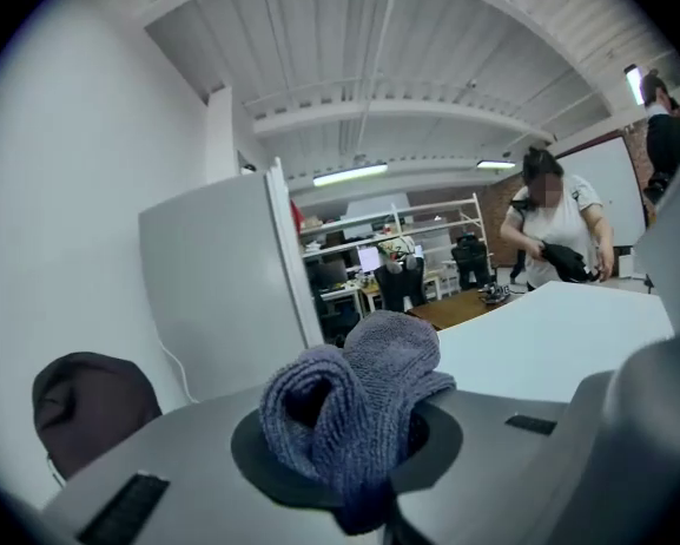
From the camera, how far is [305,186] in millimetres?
3279

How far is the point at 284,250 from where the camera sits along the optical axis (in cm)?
52.5

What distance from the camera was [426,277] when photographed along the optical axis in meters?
2.113

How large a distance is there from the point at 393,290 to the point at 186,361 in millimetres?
1746

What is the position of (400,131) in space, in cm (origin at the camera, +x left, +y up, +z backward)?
(-92.6, 221.7, -230.8)

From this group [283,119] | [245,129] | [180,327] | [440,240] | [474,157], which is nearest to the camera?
[180,327]

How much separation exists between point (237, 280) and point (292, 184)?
127.44 inches

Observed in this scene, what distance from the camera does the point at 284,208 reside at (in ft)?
1.702

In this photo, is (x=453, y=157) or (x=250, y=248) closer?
(x=250, y=248)

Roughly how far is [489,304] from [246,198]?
4.037ft

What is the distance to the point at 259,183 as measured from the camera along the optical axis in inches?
19.80

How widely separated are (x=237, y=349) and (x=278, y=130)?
2.187m

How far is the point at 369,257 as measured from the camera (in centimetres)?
278.1

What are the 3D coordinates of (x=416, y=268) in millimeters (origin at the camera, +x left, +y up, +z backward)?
(-754, 45, -1670)

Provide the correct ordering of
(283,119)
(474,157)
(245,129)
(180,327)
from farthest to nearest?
(474,157), (283,119), (245,129), (180,327)

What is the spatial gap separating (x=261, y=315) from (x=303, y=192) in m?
3.565

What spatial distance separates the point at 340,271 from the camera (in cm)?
300.7

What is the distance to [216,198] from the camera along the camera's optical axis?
1.555 ft

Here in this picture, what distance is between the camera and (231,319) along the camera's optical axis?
500 mm

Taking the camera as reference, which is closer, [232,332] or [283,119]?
[232,332]

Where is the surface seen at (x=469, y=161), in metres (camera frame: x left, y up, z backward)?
(-3.085, 2.717, -3.326)

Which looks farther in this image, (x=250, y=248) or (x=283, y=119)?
(x=283, y=119)

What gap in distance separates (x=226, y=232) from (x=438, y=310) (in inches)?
44.44
